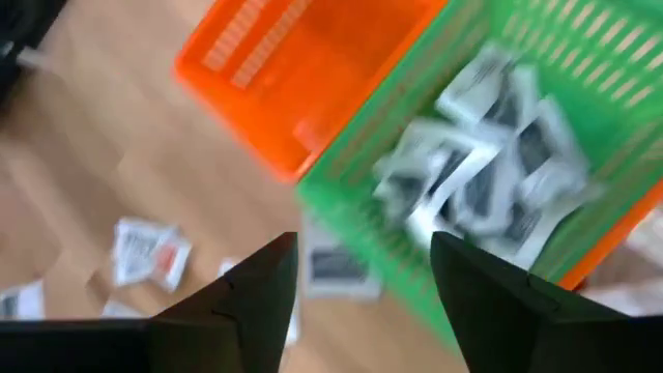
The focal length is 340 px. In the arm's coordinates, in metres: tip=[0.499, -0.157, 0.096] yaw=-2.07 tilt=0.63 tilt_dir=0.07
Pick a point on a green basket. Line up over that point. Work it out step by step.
Green basket: at (591, 41)
Spot straight below the gripper: (411, 243)
Error right in the picture ≈ 0.087 m
Error up in the picture ≈ 0.092 m
Picture right, in the arm's axes = (cos(yaw), sin(yaw)) = (cos(-2.07), sin(-2.07)) = (-0.479, -0.878)
Picture up, in the arm's axes = (-sin(yaw), cos(yaw)) = (0.878, -0.479)
Move = error right × picture right + error up × picture up = 0.087 × (-0.479, -0.878) + 0.092 × (0.878, -0.479) = (0.039, -0.120) m
Goal = tip + move = (0.499, -0.157) + (0.039, -0.120) = (0.538, -0.277) m
Distance to move = √(0.039² + (-0.120)²) = 0.126 m
Already lined up (within 0.02 m)? 0.126 ≥ 0.02, so no
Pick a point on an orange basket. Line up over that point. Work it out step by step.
Orange basket: at (286, 61)
Spot straight below the gripper: (411, 243)
Error right in the picture ≈ -0.083 m
Error up in the picture ≈ 0.125 m
Picture right, in the arm's axes = (cos(yaw), sin(yaw)) = (cos(-2.07), sin(-2.07)) = (-0.479, -0.878)
Picture up, in the arm's axes = (-sin(yaw), cos(yaw)) = (0.878, -0.479)
Move = error right × picture right + error up × picture up = -0.083 × (-0.479, -0.878) + 0.125 × (0.878, -0.479) = (0.150, 0.013) m
Goal = tip + move = (0.499, -0.157) + (0.150, 0.013) = (0.649, -0.144) m
Distance to move = √(0.150² + 0.013²) = 0.151 m
Already lined up (within 0.02 m)? 0.151 ≥ 0.02, so no
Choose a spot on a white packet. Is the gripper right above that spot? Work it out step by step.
White packet: at (22, 299)
Spot straight below the gripper: (411, 243)
Error right in the picture ≈ -0.339 m
Error up in the picture ≈ -0.051 m
Picture right, in the arm's axes = (cos(yaw), sin(yaw)) = (cos(-2.07), sin(-2.07)) = (-0.479, -0.878)
Picture up, in the arm's axes = (-sin(yaw), cos(yaw)) = (0.878, -0.479)
Move = error right × picture right + error up × picture up = -0.339 × (-0.479, -0.878) + (-0.051) × (0.878, -0.479) = (0.118, 0.322) m
Goal = tip + move = (0.499, -0.157) + (0.118, 0.322) = (0.617, 0.165) m
Distance to move = √(0.118² + 0.322²) = 0.343 m
Lined up (within 0.02 m)? 0.343 ≥ 0.02, so no
